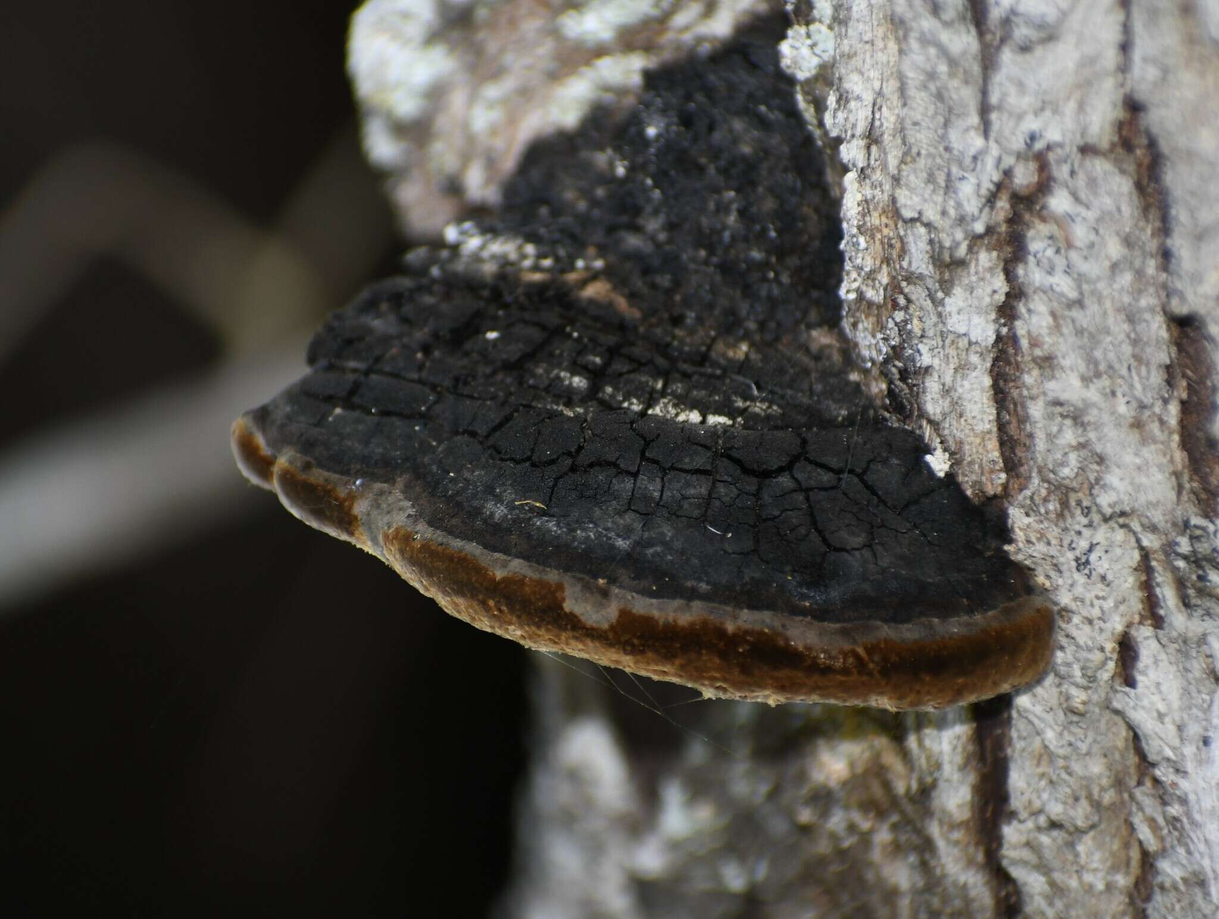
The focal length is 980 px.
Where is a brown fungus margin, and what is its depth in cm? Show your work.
Location: (672, 623)
Opposite edges: (239, 464), (1031, 678)
Size in pixels = √((1031 − 239)² + (678 − 464)²) = 820 px
Real size ≈ 13.5 cm
Distance from the camera = focal length × real size ÷ size in pixels = 980 × 13.5 ÷ 820 = 16.1 cm
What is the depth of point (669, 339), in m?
0.211
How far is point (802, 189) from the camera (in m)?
0.216
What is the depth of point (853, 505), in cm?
17.6
